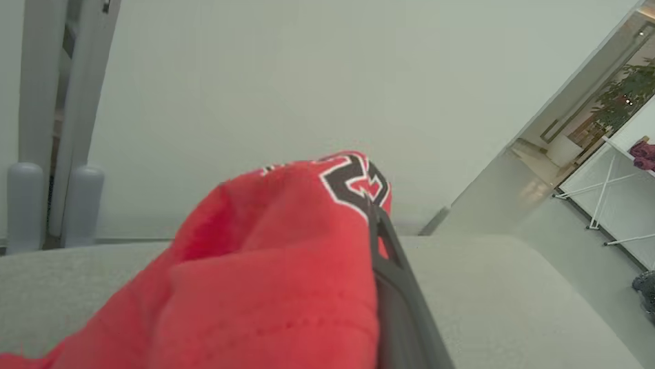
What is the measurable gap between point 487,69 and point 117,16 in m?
0.672

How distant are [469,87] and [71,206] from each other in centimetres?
77.8

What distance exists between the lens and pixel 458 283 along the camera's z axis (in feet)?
1.692

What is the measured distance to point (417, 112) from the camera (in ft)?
2.365

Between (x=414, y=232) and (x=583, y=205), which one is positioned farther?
(x=583, y=205)

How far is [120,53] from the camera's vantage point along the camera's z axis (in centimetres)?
43.4

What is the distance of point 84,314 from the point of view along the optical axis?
26.0cm

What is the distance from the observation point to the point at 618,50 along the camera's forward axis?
323.9 cm

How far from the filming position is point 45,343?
0.234 meters

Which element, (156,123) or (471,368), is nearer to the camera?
(471,368)

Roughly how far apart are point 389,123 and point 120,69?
1.562 feet

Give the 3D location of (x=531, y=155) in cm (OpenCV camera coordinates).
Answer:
(241.3, -34.3, 382.0)

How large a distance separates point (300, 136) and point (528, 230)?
2131 mm

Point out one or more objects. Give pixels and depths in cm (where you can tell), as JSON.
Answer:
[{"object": "seat", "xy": [530, 325], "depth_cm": 52.4}, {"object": "clothing", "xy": [268, 297]}, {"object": "black-and-white emblem", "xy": [356, 181]}]

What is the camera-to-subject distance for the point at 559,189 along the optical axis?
3.243 meters

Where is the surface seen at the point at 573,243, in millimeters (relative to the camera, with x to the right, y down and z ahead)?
(1904, 459, 2461)

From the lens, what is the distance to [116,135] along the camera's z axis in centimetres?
50.4

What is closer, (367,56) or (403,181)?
(367,56)
